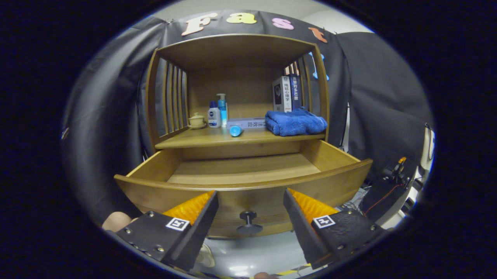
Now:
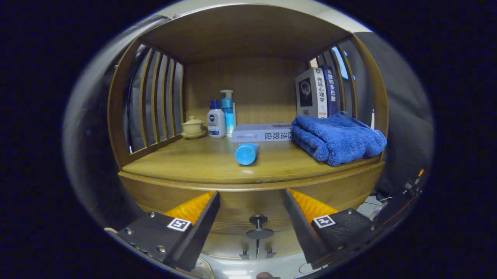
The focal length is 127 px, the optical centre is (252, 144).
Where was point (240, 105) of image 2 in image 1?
[231, 104]
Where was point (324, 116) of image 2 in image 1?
[289, 110]
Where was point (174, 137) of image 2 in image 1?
[183, 128]
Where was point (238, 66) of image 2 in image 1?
[229, 74]
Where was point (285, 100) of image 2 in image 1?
[264, 100]
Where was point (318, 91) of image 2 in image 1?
[284, 93]
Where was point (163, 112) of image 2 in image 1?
[176, 109]
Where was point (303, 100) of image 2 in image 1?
[276, 100]
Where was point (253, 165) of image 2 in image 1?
[239, 136]
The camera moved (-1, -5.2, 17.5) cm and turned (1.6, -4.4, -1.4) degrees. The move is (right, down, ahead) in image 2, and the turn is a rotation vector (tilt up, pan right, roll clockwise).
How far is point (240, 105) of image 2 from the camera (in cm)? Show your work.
Match in image 1: (231, 104)
Lens distortion: too large to triangulate
Depth by eye ≈ 46.4 cm
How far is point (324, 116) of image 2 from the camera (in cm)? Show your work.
Match in image 1: (289, 110)
Lens distortion: too large to triangulate
Depth by eye ≈ 31.3 cm
